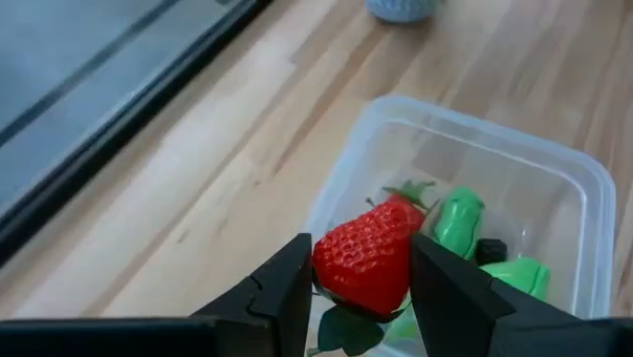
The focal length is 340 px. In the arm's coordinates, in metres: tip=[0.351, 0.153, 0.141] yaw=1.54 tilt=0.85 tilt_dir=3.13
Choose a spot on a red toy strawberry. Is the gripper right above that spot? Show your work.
Red toy strawberry: pixel (366, 257)
Where the gripper would land: (366, 251)
Gap right in the image ≈ -0.001 m
Gap up in the image ≈ -0.006 m
Image right, in the arm's axes = (cos(yaw), sin(yaw)) = (cos(1.54), sin(1.54)) = (0.031, 1.000)
Image up, in the arm's axes = (-sin(yaw), cos(yaw)) = (-1.000, 0.031)
Move = gap right × image right + gap up × image up = -0.001 × (0.031, 1.000) + (-0.006) × (-1.000, 0.031) = (0.006, -0.001) m
Target = tip + move = (0.351, 0.153) + (0.006, -0.001) = (0.357, 0.152) m
Length of the move = √(0.006² + (-0.001)²) = 0.006 m
Lined up (within 0.02 m)? 0.006 < 0.02, so yes
